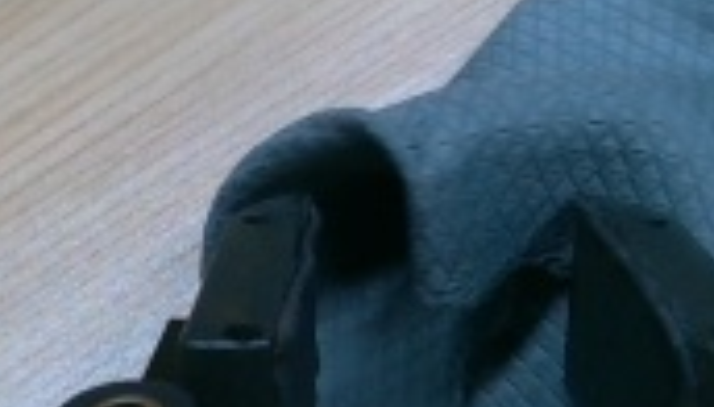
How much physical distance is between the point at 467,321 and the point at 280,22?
0.065m

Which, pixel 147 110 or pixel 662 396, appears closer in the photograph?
pixel 662 396

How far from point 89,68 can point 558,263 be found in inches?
3.18

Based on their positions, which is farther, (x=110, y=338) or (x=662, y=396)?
(x=110, y=338)

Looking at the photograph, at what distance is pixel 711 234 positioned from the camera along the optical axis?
0.095 meters

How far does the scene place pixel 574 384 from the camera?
0.093 metres

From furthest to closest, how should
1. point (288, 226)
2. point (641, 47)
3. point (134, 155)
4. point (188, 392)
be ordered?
1. point (134, 155)
2. point (641, 47)
3. point (288, 226)
4. point (188, 392)

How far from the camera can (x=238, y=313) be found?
7.6cm

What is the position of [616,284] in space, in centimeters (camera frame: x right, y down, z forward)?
(2.4, 0.7, 8.2)

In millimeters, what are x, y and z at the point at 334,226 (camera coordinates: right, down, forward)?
(-3, 3, 104)

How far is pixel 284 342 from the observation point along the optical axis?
75 millimetres

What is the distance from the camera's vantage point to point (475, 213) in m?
0.095

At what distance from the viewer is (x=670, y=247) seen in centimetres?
8.5

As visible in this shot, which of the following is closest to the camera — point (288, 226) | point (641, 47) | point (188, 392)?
point (188, 392)

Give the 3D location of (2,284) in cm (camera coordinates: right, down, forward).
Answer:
(-4.9, 1.1, 12.5)

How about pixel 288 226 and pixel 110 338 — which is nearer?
pixel 288 226

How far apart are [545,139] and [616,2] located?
3.1 cm

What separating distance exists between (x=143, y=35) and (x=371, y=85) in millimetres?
38

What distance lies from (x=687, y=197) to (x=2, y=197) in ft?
0.308

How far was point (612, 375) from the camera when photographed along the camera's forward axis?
0.084m

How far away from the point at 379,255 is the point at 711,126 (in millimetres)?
40

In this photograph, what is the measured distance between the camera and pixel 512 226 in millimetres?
96

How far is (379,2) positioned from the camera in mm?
144
